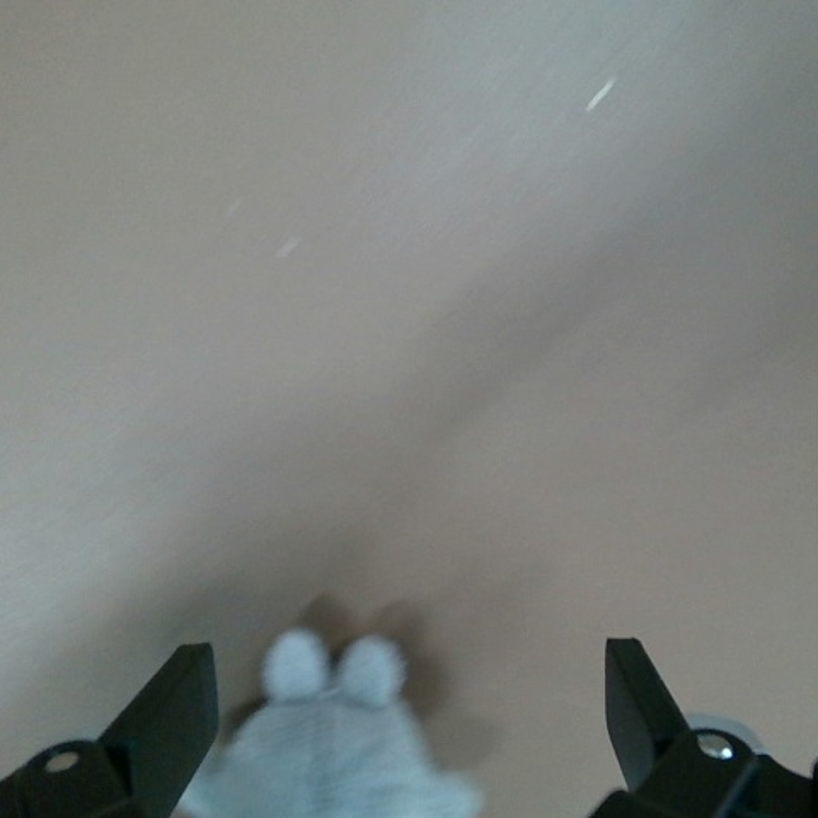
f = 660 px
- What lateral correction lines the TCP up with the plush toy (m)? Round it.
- 0.03 m to the left
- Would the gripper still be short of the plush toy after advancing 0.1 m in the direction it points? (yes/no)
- no
